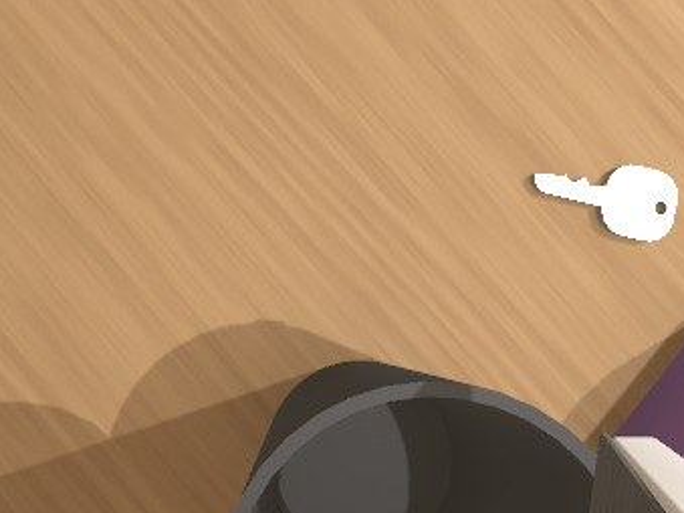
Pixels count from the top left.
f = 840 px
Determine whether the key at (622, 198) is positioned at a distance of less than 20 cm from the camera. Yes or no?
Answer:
No.
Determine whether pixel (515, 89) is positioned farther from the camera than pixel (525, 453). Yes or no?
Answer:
Yes.
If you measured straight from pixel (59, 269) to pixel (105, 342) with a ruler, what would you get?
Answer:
It comes to 2.7 cm.
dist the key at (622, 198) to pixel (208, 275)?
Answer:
Just about 13.1 cm.
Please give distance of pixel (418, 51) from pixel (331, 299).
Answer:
Looks like 8.3 cm.
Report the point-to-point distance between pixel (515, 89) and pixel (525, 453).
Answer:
Close to 11.7 cm.
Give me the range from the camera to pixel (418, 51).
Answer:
Somewhere near 26.7 cm.
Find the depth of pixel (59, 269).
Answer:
Estimated at 25.7 cm.
